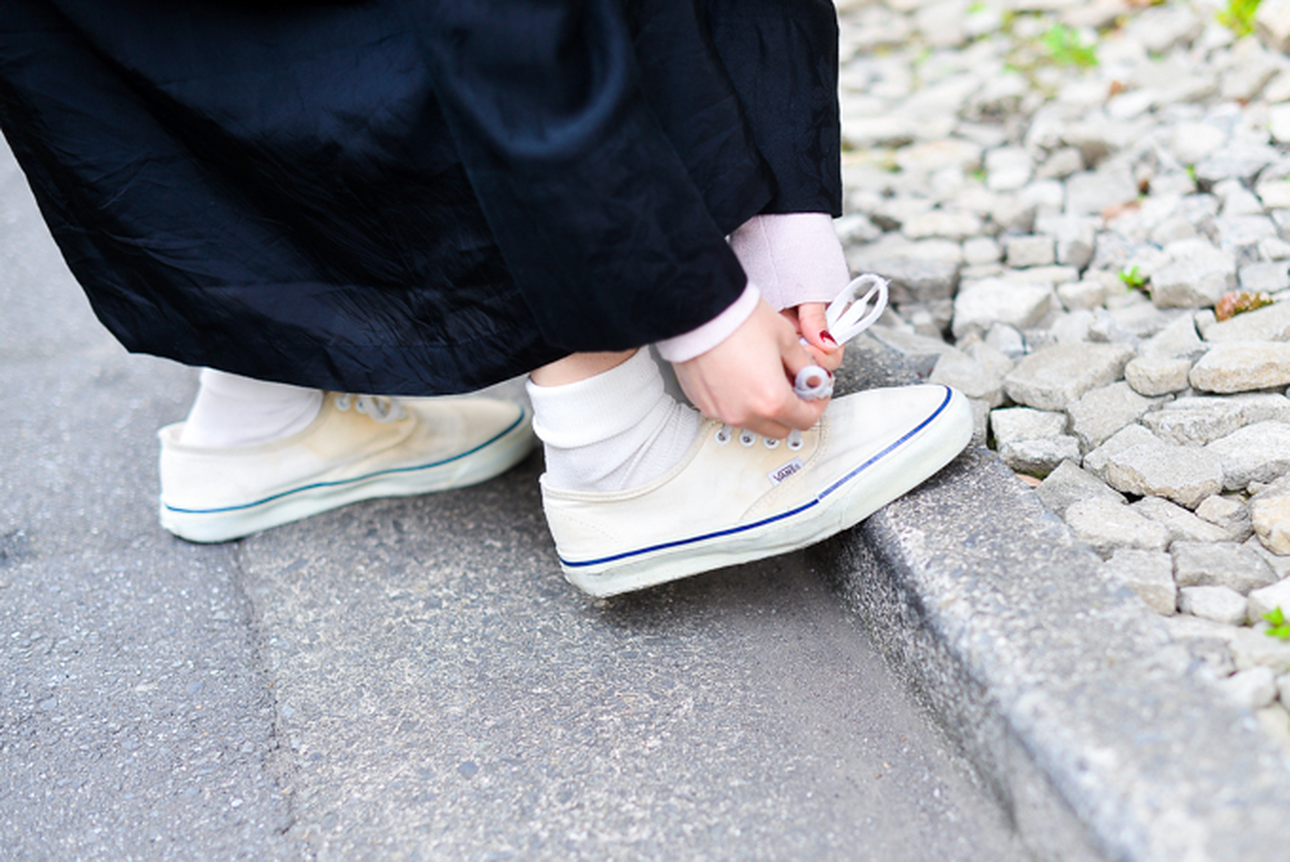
(1) Any idea how wide the pink sleeve cuff seen at x=792, y=257 is? (in inches) Format: JSON
Solution: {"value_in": 3}
(2) From this photo, how wide is the white sneaker seen at x=759, y=492? (in inches) Format: JSON
Solution: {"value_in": 3}
(3) Camera distance of the white sneaker seen at x=759, y=492? (in inches) Format: JSON
Solution: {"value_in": 32}
(4) How wide does the hand have to open to take the white ankle sock seen at x=611, y=428? (in inches) Format: JSON
Solution: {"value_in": 4}
(5) Estimate the distance that separates the gray stone seen at x=1215, y=416 and the white ankle sock seen at x=611, y=428. (in inches) Format: JSON
Solution: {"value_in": 16}
(6) Quick question, how long is the white sneaker seen at x=759, y=492? (in inches) Format: JSON
Solution: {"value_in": 10}
